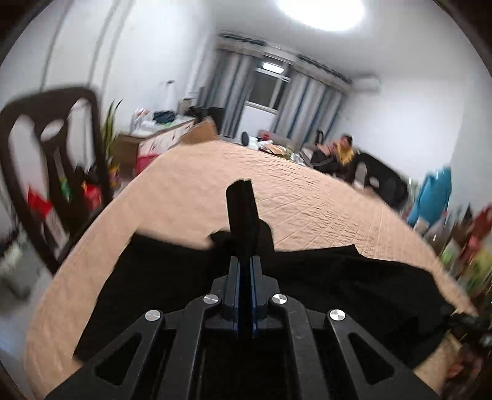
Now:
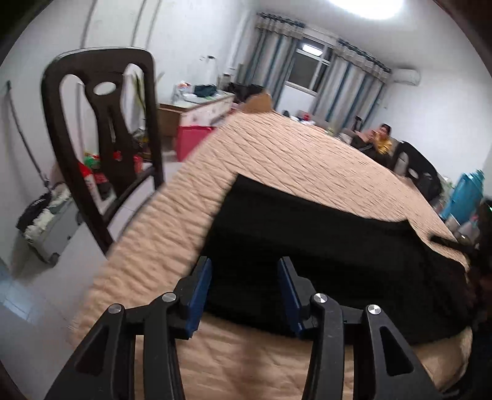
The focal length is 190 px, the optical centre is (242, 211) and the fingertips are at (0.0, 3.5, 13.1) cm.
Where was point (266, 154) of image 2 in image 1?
[191, 192]
